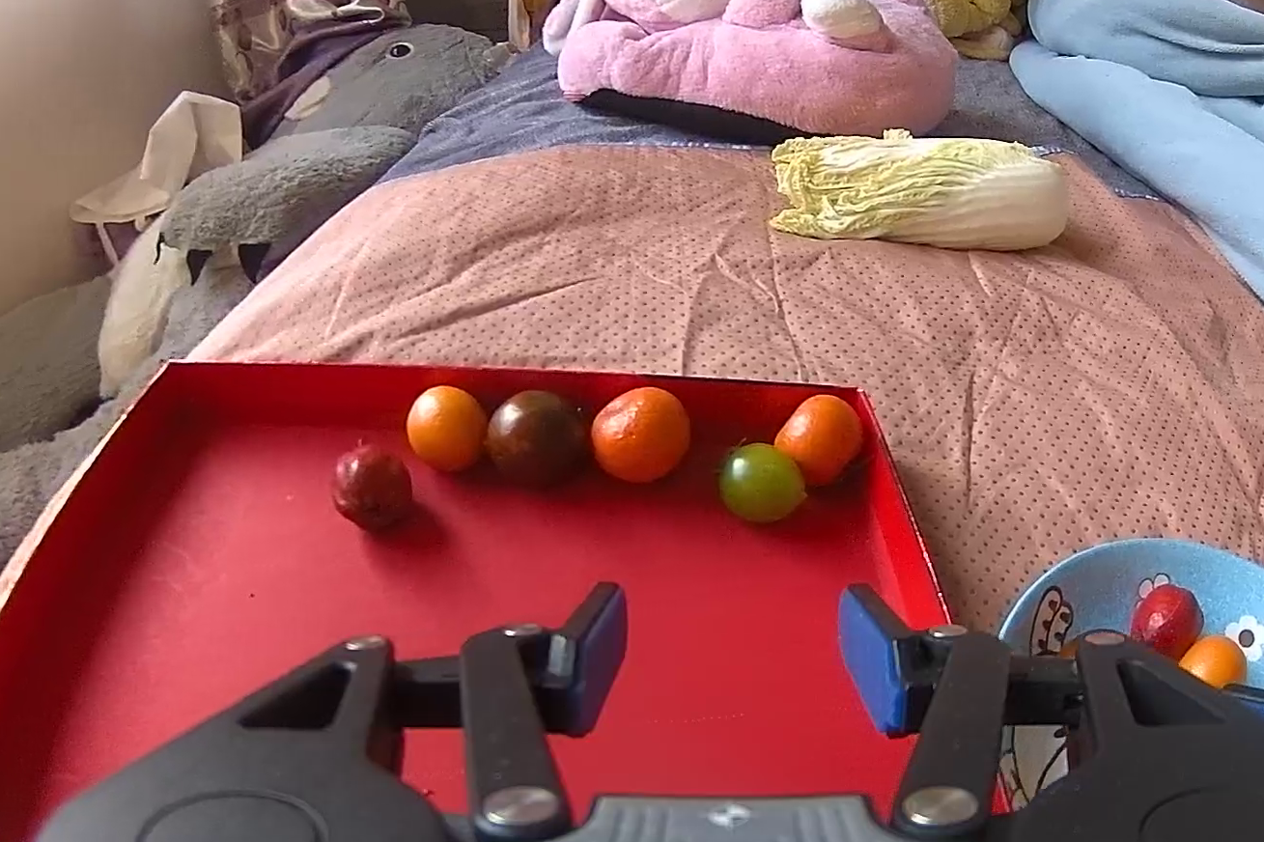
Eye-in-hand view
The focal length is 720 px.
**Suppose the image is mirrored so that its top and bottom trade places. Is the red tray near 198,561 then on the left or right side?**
left

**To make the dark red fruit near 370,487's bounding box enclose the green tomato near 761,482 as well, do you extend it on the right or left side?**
right

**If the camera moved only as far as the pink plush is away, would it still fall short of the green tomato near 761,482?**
no

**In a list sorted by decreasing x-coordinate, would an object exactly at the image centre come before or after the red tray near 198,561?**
before

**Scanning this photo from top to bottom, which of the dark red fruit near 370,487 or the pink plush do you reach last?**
the dark red fruit

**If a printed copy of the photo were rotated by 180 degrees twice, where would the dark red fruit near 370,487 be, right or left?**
left

